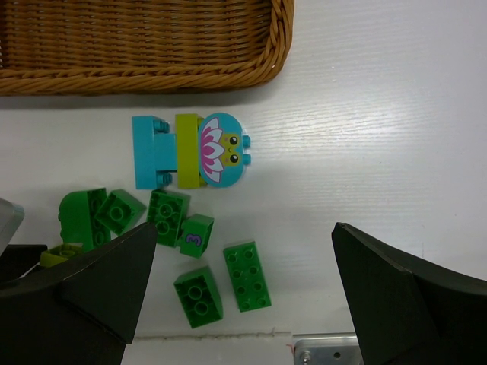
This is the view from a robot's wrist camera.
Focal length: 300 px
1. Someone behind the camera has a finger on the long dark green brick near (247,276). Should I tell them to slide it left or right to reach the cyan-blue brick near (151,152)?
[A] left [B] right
A
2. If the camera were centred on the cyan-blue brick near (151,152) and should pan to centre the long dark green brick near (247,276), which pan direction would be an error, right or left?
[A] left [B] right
A
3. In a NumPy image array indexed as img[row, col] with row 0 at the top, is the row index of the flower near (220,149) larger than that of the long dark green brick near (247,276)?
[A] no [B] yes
A
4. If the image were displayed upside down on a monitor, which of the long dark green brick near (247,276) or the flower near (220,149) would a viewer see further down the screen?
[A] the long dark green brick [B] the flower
B
